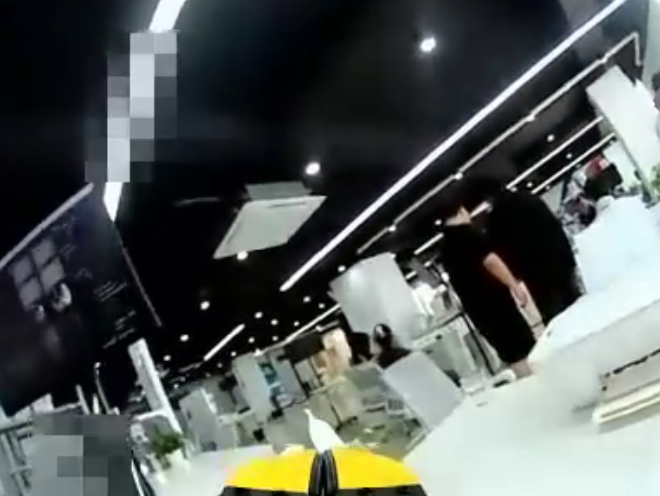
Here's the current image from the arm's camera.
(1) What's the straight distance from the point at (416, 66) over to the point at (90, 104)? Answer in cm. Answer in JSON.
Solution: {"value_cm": 249.7}
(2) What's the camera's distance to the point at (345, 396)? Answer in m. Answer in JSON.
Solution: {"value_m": 4.696}
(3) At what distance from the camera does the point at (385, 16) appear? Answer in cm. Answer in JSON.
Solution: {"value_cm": 223.2}
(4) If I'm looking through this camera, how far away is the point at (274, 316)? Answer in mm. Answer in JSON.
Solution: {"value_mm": 4960}
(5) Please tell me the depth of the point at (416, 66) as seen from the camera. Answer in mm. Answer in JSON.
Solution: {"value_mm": 2810}
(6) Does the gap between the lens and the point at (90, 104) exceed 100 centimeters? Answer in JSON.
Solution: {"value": true}
